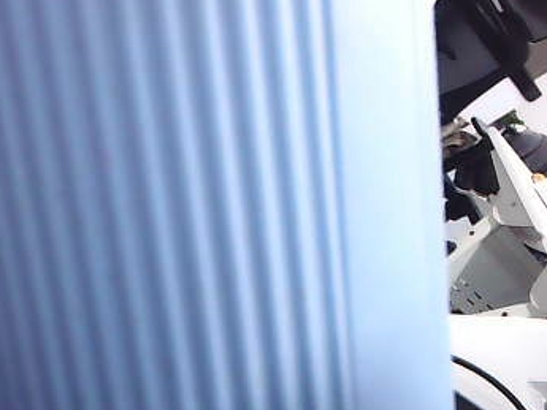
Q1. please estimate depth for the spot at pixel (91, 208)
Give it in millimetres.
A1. Roughly 67 mm.

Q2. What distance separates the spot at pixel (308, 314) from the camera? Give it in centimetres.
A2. Roughly 7.1 cm.

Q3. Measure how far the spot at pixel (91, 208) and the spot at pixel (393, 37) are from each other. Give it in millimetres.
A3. Roughly 34 mm.

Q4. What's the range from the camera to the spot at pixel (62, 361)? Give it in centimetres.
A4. Roughly 7.1 cm.

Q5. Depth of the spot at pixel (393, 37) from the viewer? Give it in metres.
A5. Roughly 0.073 m.

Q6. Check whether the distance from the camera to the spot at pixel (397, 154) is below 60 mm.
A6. No.

